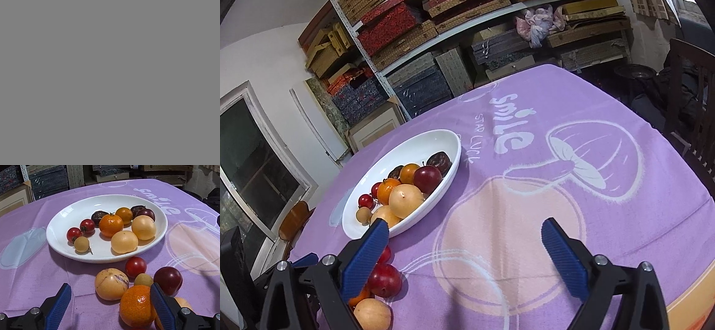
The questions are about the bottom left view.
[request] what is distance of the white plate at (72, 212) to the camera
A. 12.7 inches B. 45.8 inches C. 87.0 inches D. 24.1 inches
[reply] A. 12.7 inches
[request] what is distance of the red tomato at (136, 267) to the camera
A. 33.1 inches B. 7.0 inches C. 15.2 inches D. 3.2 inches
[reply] B. 7.0 inches
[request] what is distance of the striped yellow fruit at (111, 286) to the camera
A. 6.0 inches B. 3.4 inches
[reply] A. 6.0 inches
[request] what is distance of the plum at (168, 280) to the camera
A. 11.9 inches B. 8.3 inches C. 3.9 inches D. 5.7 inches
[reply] D. 5.7 inches
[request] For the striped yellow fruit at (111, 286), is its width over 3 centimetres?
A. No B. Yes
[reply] B. Yes
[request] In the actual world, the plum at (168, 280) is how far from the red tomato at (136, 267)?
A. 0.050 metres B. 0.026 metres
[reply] A. 0.050 metres
